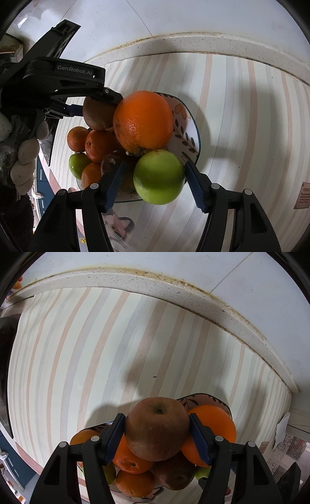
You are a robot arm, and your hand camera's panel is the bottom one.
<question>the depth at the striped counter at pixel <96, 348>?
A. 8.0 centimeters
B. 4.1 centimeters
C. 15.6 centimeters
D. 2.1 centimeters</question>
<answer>C. 15.6 centimeters</answer>
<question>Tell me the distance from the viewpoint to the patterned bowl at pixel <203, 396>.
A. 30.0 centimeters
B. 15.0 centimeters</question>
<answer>B. 15.0 centimeters</answer>
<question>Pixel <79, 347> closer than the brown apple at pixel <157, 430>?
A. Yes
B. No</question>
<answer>B. No</answer>
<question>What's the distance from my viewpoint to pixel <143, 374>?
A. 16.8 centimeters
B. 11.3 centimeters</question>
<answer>A. 16.8 centimeters</answer>
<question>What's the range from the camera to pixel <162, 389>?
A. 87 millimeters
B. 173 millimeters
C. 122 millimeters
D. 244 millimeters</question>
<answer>B. 173 millimeters</answer>
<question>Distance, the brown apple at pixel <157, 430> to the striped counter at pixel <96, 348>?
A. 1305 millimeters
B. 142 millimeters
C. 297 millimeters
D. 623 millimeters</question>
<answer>B. 142 millimeters</answer>
